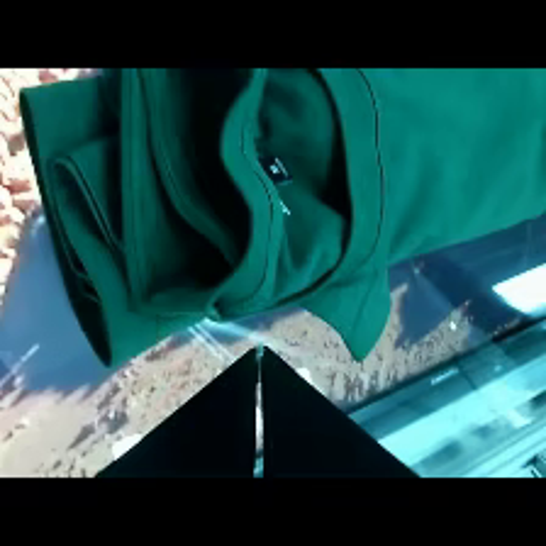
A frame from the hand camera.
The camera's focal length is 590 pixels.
For the log: distance between point column 67, row 430 and point column 486, row 359 (cm)?
=> 35 cm
For the log: distance between point column 196, row 342 and point column 69, row 437 (cm)?
=> 9 cm
For the log: distance between point column 525, row 223 and point column 79, row 376 (cm)?
=> 36 cm
Compute the depth of point column 486, row 413 in camera coordinates. Use cm.
=> 51 cm
What is the depth value of point column 69, row 437 (cm)?
=> 33 cm
For this image, determine the depth of point column 79, row 376. Use cm.
=> 32 cm
